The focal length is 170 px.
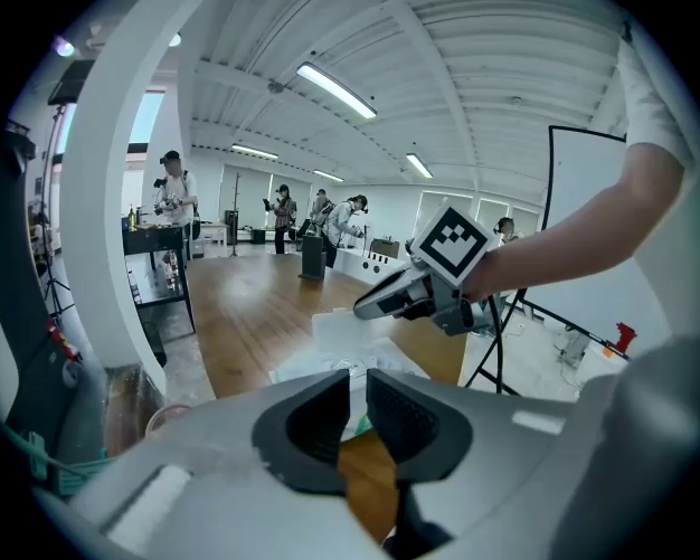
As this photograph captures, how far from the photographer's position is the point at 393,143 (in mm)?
2838

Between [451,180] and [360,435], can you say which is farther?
[451,180]

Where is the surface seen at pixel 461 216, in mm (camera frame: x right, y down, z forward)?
(107, -62, 140)

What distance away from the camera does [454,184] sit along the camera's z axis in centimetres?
370.5

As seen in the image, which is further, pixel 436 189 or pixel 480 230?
pixel 436 189

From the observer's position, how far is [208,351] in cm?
21.6

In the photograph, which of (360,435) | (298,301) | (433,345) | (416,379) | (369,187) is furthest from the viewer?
(369,187)

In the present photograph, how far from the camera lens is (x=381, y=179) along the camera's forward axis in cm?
486.3

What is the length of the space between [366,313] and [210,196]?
634.2cm

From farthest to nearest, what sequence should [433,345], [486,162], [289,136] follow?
[289,136] > [486,162] > [433,345]

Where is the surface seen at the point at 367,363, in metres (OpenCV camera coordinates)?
(0.022, 0.109, 0.203)

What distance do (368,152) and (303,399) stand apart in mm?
4625

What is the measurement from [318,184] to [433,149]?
4.10 m

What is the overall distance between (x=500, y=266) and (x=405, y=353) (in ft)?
0.78

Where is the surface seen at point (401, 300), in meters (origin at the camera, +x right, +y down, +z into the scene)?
(0.063, 0.024, 0.197)

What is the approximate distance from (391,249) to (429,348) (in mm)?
4879

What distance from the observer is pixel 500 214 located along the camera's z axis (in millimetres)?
3179

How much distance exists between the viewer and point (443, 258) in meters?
0.15

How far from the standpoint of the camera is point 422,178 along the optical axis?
13.552ft

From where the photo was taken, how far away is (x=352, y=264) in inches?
102.48

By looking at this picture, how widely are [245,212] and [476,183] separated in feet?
22.12

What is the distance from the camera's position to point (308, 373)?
0.18m

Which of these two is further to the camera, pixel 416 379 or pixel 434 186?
pixel 434 186
